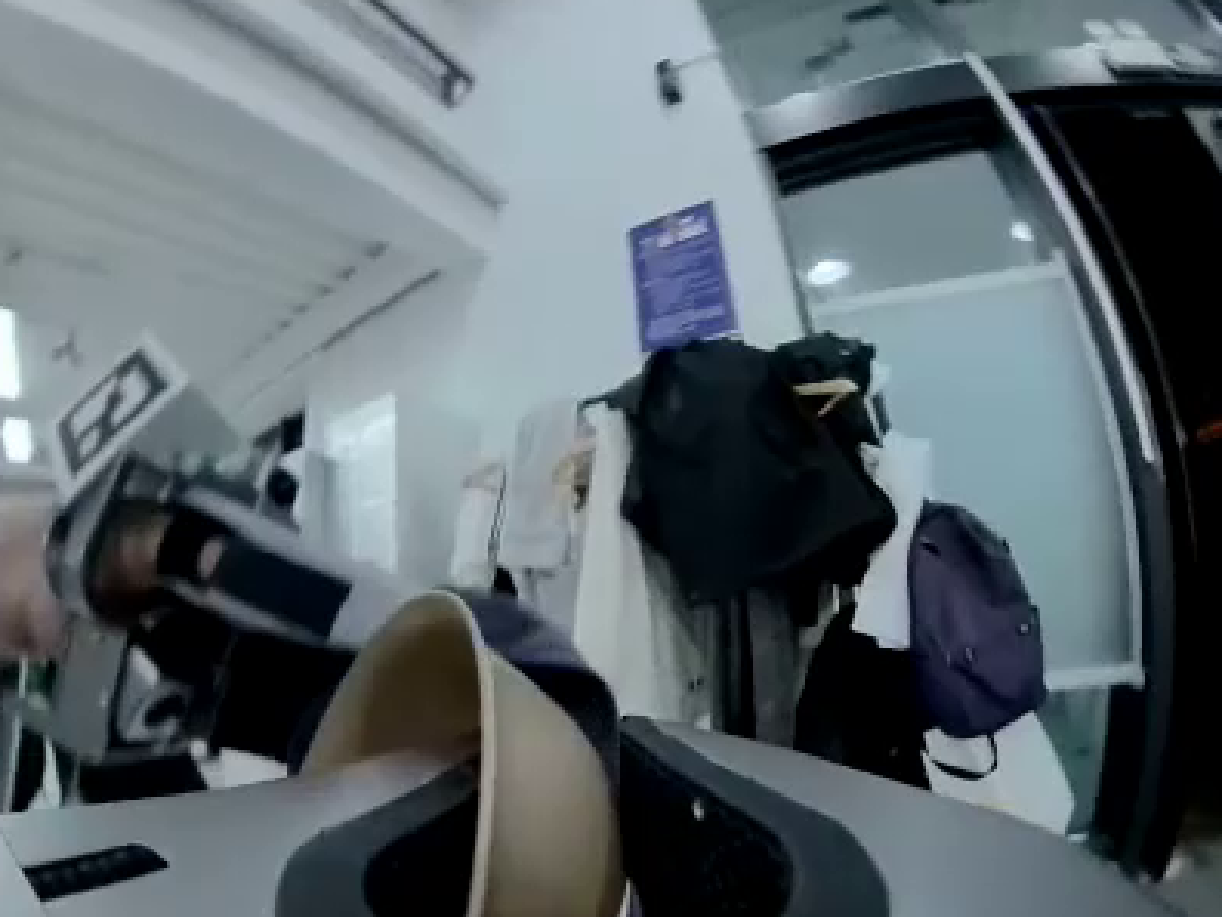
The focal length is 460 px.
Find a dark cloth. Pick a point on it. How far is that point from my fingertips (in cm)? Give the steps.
Where the fingertips would meet: pixel (563, 717), depth ≈ 10.7 cm
Dark cloth: pixel (745, 492), depth ≈ 74.1 cm
Ahead = object depth − fingertip depth = 74.1 − 10.7 = 63.4 cm
Right of the fingertips ≈ 25.6 cm
Down from the fingertips ≈ -6.2 cm
Distance = √(ahead² + right² + down²) = √(63.4² + 25.6² + (-6.2)²) = 68.7 cm
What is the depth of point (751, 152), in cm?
120.4
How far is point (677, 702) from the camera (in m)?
0.96
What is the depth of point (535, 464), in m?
1.11
